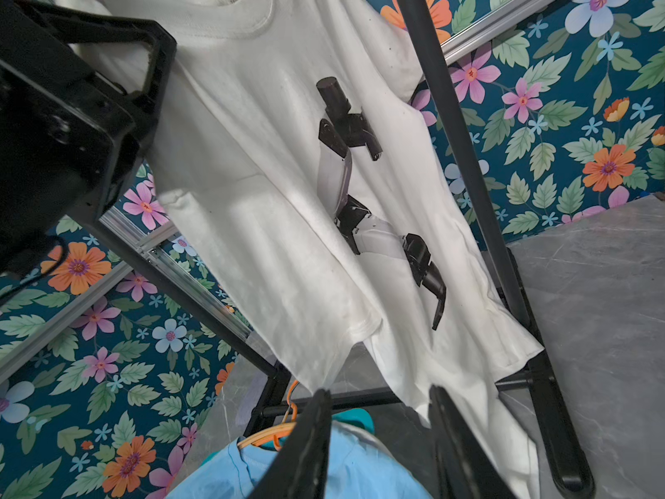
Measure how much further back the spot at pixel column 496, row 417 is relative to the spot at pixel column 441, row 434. Roughly 10.0 inches.
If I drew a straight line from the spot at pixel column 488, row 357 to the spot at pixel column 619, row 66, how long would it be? Roughly 18.0 inches.
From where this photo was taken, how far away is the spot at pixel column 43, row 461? Roughly 25.0 inches.
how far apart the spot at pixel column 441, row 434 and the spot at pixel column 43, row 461 Roughly 34.2 inches.
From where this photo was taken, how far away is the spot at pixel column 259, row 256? Roughly 8.3 inches.
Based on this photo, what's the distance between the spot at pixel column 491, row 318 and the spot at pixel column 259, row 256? Roughly 11.9 inches.
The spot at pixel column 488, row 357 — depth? Roughly 13.7 inches.
